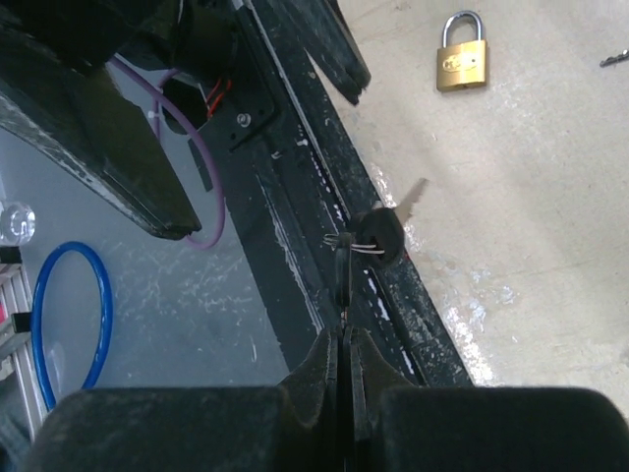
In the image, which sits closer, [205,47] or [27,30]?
[27,30]

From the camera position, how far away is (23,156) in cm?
68.2

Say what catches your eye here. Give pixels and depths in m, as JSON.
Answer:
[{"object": "brass padlock", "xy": [463, 59], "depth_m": 0.307}]

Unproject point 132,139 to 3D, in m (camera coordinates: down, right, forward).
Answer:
(-0.028, -0.053, 0.129)

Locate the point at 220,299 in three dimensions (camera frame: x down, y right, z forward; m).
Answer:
(0.065, -0.094, 0.443)

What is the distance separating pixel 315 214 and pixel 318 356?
28.9 cm

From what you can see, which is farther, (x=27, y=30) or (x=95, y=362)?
(x=95, y=362)

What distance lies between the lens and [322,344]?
10.9 cm

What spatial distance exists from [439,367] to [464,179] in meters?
0.146

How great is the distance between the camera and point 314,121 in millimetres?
393

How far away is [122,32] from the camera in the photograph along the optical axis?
5.77 inches

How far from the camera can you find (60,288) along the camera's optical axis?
0.611 m

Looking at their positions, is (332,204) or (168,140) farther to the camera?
(168,140)

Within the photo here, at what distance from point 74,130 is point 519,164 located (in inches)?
10.84

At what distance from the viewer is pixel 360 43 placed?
36.8 centimetres

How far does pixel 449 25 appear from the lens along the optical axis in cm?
31.9

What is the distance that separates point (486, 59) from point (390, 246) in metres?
0.213

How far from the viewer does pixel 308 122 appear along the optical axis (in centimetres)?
39.7
